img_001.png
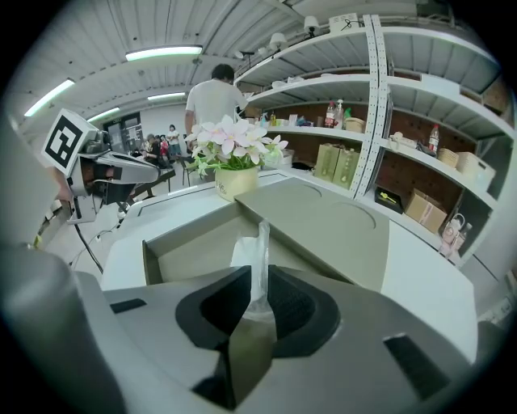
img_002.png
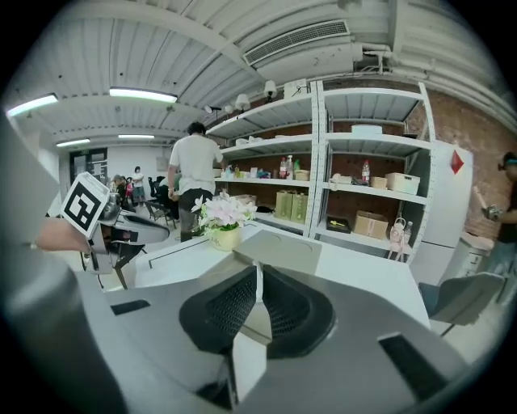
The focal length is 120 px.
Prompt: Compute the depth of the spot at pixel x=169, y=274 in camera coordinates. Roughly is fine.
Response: 0.27 m

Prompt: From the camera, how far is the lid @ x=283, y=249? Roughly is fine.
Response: 0.36 m

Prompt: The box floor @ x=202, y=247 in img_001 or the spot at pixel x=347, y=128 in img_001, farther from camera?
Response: The spot at pixel x=347, y=128 in img_001

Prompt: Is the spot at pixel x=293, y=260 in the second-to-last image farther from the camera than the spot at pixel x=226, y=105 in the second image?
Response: Nope

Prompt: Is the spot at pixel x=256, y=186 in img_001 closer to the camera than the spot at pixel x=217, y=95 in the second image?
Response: Yep

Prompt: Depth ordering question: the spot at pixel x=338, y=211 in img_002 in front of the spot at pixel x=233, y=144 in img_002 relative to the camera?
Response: Yep

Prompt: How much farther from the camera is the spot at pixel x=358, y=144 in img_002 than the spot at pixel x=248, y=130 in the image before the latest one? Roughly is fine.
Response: 0.65 m

